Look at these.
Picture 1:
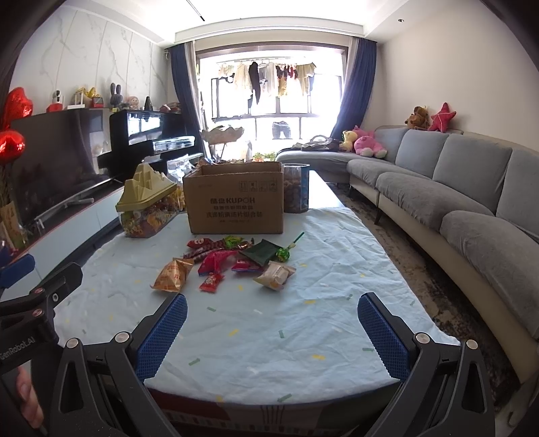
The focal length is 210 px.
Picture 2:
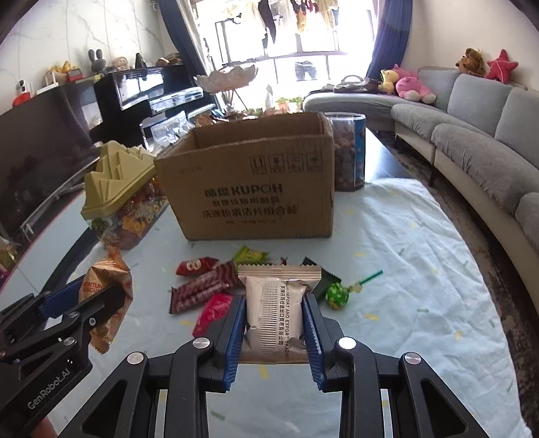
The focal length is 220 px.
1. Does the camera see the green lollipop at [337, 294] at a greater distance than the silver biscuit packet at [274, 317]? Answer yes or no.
yes
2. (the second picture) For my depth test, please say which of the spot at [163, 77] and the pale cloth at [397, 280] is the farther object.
the spot at [163, 77]
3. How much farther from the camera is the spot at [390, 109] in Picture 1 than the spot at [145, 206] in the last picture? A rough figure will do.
1.8 m
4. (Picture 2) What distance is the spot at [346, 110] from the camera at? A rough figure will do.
about 1.6 m
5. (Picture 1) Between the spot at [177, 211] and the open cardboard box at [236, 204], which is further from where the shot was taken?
the spot at [177, 211]
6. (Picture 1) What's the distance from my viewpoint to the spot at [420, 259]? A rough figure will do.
about 1.0 m
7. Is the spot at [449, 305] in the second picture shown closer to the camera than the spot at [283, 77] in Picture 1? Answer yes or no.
yes
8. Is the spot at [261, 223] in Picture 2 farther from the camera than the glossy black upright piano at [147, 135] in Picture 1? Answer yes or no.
no
